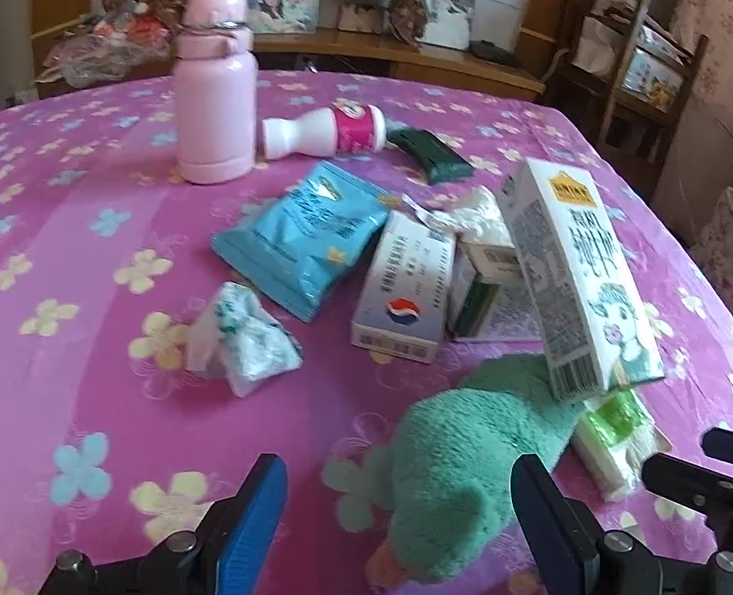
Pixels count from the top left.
The small drink bottle near [331, 132] is at a depth of 13.7 inches.
Looking at the white box near [407, 292] and the green cloth near [464, 472], the one further back is the white box.
The pink bottle near [214, 92] appears at a camera distance of 10.6 inches.
